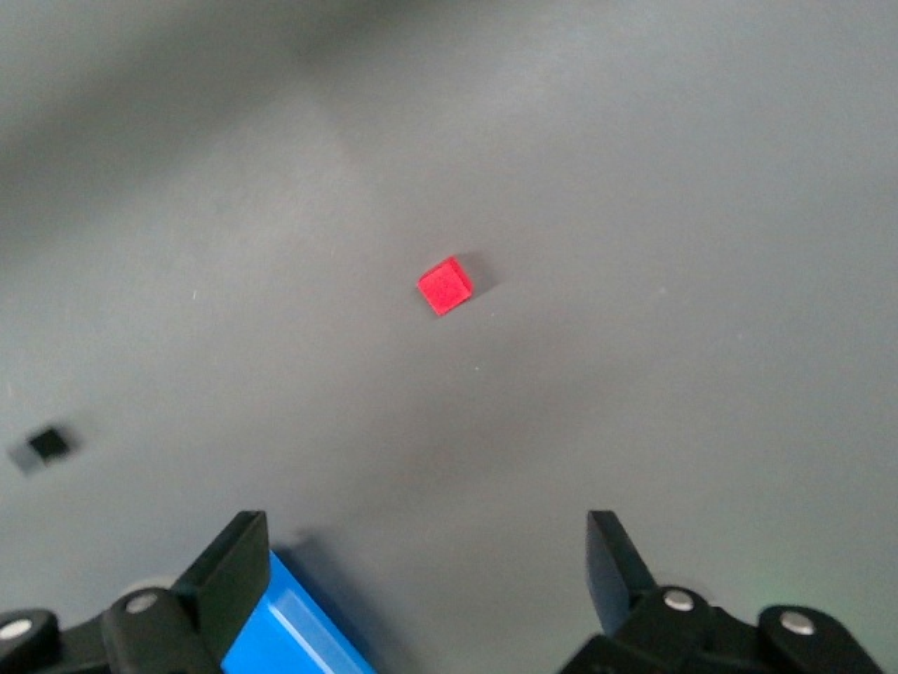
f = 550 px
**Would you mind estimating how wide the red cube is?
[A] 4.1 centimeters
[B] 7.7 centimeters
[C] 2.1 centimeters
[D] 14.7 centimeters**
A

**What's the camera depth reading for the red cube?
[A] 11.0 centimeters
[B] 49.0 centimeters
[C] 23.3 centimeters**
B

